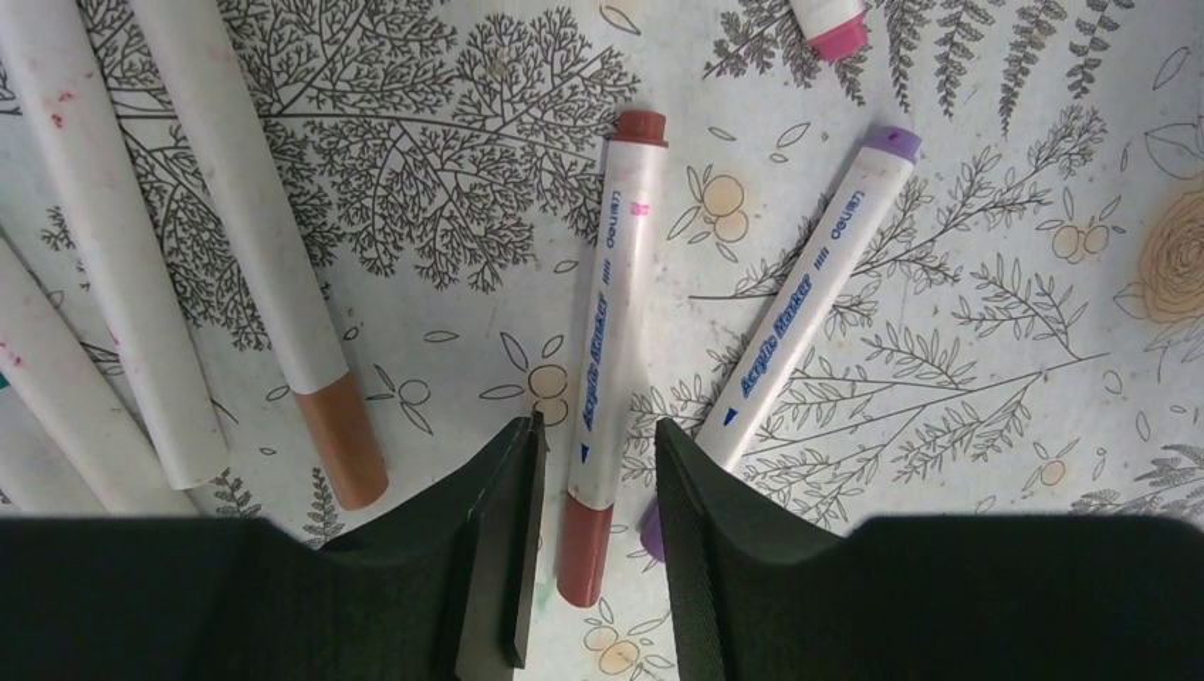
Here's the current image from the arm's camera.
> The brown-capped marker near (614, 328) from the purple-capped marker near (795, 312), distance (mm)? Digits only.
45
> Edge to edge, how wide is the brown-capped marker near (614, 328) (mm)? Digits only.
14
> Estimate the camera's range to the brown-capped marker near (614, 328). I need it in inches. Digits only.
5.5
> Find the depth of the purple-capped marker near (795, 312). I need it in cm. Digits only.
14.9
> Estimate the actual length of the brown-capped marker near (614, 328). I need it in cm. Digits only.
12.5
